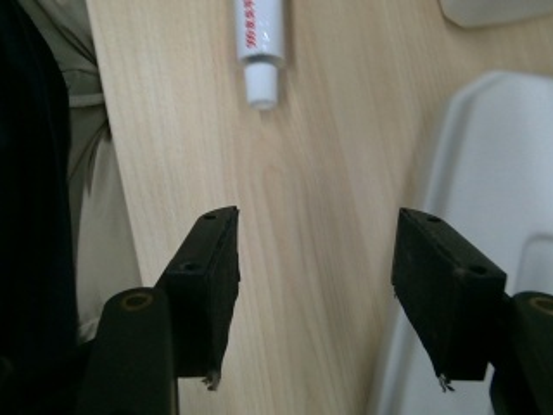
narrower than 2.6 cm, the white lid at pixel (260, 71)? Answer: Yes
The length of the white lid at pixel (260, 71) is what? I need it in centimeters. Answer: 1.9
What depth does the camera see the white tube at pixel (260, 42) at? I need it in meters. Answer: 0.158
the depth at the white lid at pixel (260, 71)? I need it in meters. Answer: 0.160
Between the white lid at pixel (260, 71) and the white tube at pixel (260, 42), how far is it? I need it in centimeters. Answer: 1.2
